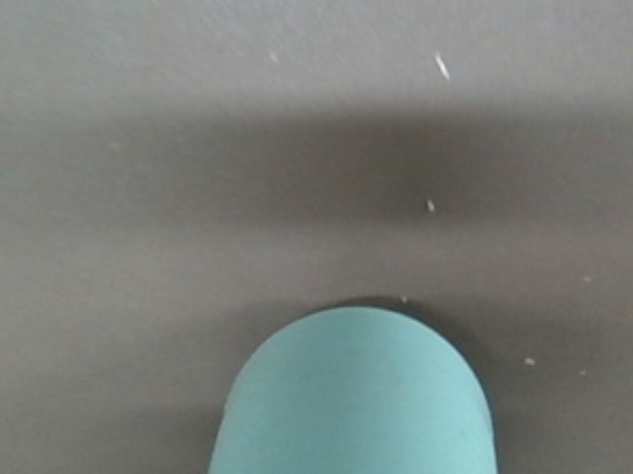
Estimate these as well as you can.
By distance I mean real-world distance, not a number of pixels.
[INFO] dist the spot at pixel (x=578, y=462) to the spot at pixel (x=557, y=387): 2.3 cm.
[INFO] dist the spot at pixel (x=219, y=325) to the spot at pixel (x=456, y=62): 8.8 cm.
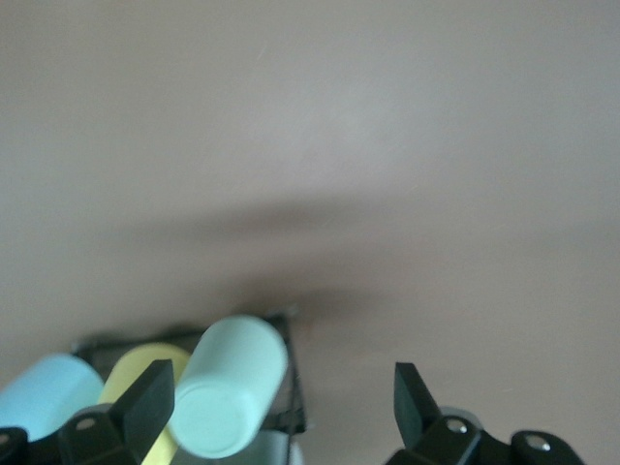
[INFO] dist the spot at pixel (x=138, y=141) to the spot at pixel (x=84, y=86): 6.8 cm.
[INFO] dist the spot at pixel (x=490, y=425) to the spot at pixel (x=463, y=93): 35.6 cm.
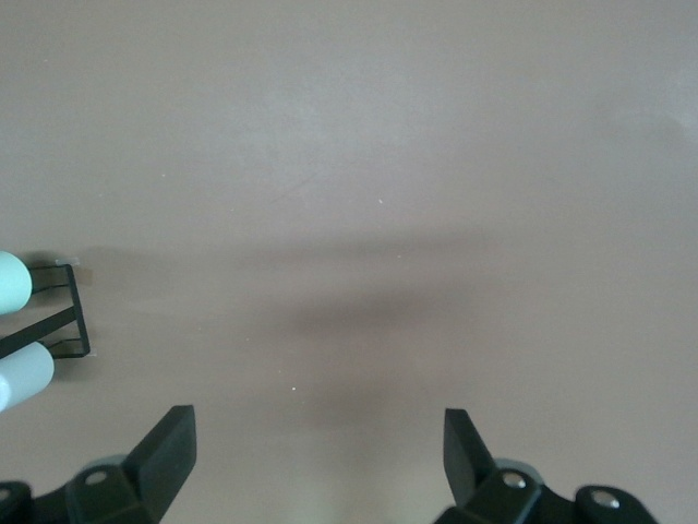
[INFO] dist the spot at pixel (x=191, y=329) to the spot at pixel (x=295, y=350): 14.9 cm.
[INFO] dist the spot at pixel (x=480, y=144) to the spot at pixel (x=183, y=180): 39.3 cm.
